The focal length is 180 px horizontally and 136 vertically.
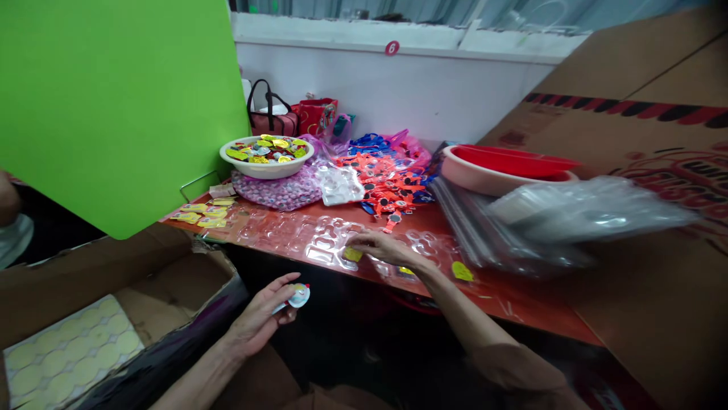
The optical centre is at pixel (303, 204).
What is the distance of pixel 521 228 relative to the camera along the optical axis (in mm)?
371

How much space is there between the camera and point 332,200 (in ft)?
1.820

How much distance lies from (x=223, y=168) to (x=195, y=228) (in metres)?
0.277

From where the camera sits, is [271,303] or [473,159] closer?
[271,303]

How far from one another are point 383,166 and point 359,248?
437 mm

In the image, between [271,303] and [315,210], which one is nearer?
[271,303]

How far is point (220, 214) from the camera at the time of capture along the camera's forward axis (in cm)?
50.3

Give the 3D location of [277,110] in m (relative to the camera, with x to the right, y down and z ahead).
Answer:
(-0.098, -0.479, 0.682)

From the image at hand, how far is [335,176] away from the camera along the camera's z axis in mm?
600

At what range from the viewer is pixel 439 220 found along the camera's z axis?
57.7cm

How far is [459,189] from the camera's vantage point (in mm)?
573

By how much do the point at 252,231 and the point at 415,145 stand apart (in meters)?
0.815

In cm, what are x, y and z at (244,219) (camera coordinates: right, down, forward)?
(-16.1, 5.3, 48.7)

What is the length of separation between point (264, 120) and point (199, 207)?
1.573 feet

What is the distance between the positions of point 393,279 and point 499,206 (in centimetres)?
32.3

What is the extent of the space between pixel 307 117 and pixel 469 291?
0.860 metres

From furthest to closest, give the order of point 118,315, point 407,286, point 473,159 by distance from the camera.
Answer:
point 118,315 > point 473,159 > point 407,286

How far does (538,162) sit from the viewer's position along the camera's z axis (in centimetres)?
45.2

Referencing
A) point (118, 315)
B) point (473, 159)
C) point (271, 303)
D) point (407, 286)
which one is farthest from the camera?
point (118, 315)

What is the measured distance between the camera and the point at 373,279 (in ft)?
1.286

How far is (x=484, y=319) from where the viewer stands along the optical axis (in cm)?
25.5

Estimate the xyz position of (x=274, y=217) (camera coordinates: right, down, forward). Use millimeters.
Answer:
(-81, 48, 503)
